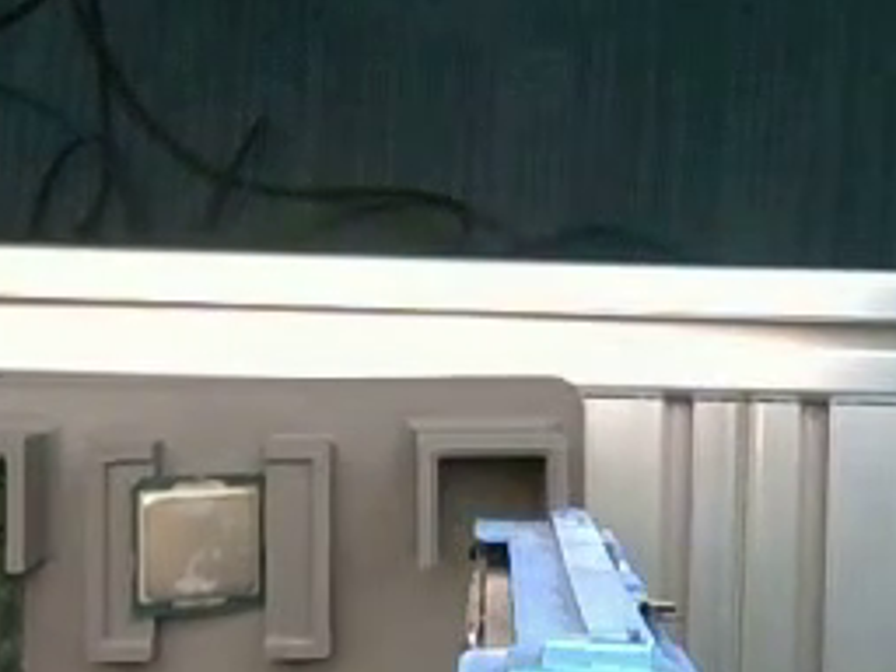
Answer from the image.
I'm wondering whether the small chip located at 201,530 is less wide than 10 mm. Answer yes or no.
no
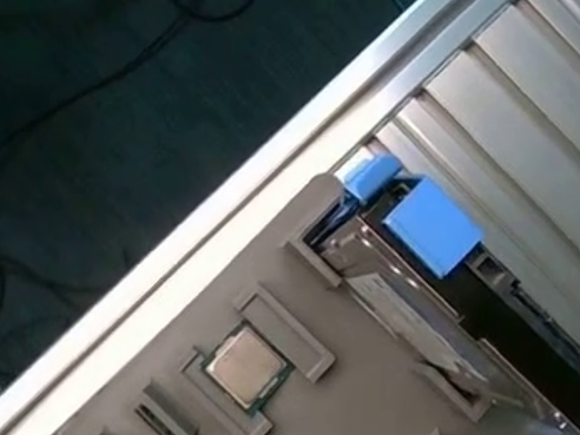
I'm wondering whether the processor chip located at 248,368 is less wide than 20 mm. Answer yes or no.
no
